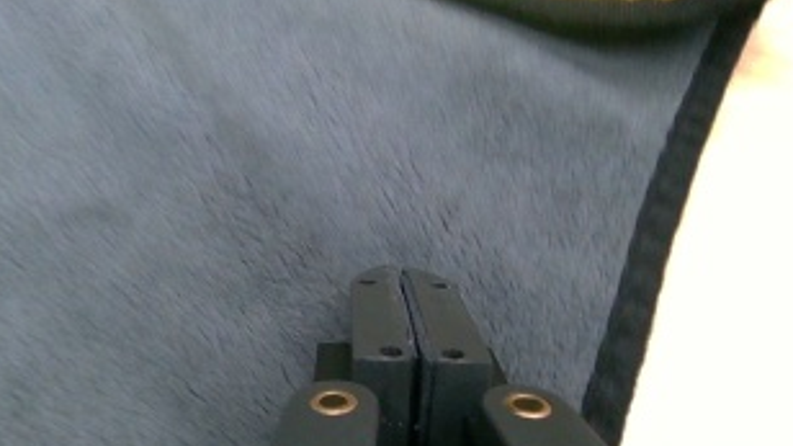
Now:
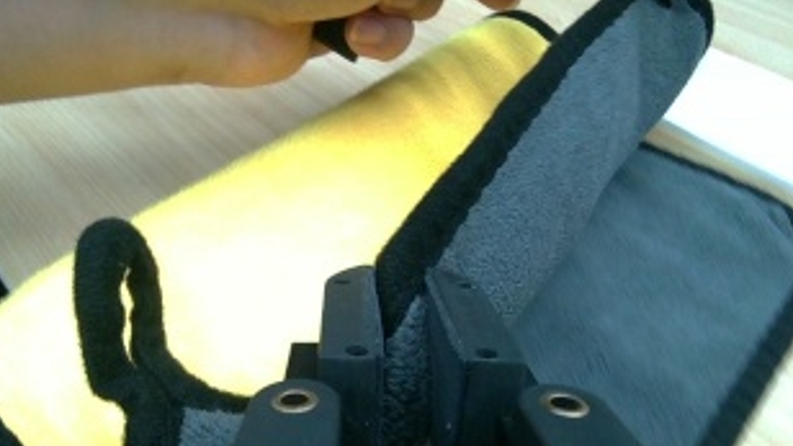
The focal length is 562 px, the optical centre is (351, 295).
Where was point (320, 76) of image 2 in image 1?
out of view
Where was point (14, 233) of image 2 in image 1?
out of view
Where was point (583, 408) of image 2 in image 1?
on the gripper
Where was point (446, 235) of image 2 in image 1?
moved
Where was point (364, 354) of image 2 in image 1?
on the gripper
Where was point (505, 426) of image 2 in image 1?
on the gripper
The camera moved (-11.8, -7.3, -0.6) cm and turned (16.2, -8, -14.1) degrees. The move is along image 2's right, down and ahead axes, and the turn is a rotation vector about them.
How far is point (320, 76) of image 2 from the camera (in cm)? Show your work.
Match in image 1: out of view, so can't triangulate
Depth ≈ 29.8 cm
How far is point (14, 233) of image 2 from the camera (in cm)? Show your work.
Match in image 1: out of view, so can't triangulate
Depth ≈ 21.3 cm
